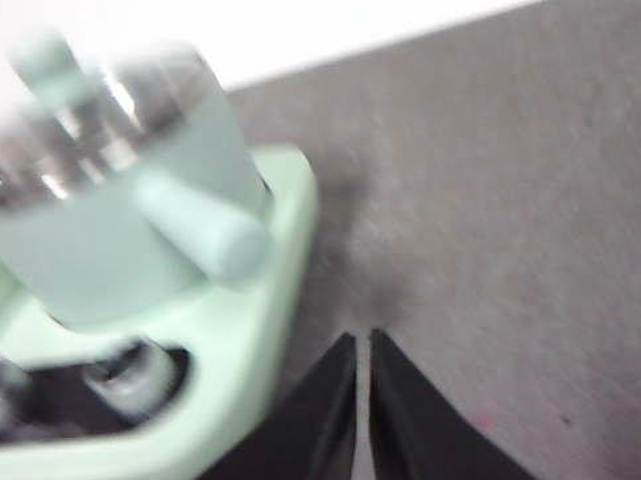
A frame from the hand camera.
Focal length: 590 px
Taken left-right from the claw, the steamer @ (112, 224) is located 0.122 metres left.
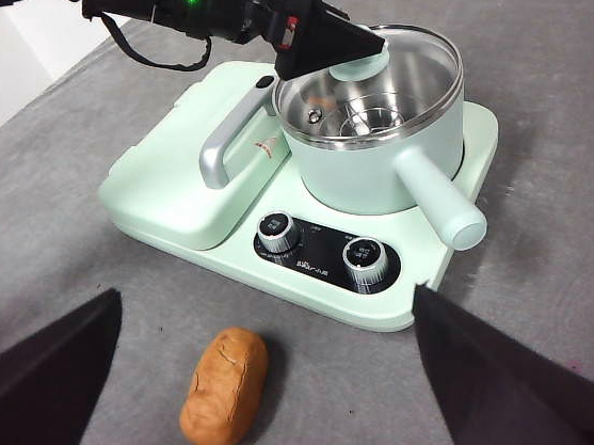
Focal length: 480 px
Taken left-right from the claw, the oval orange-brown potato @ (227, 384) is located 0.030 metres left.
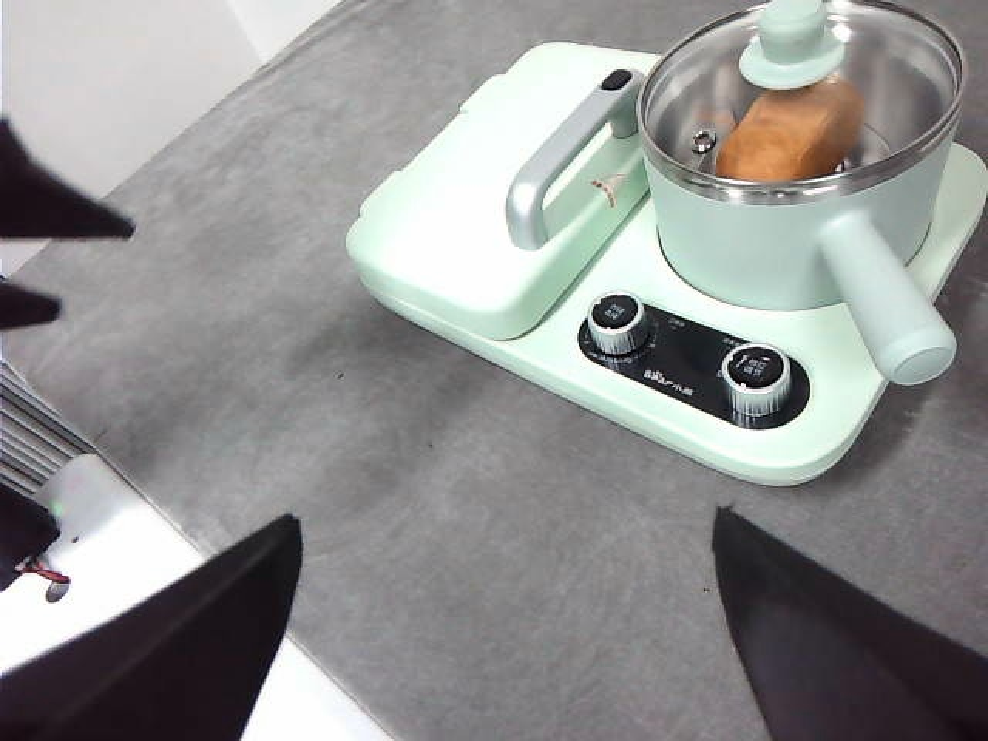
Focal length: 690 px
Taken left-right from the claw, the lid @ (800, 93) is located 0.150 metres right.
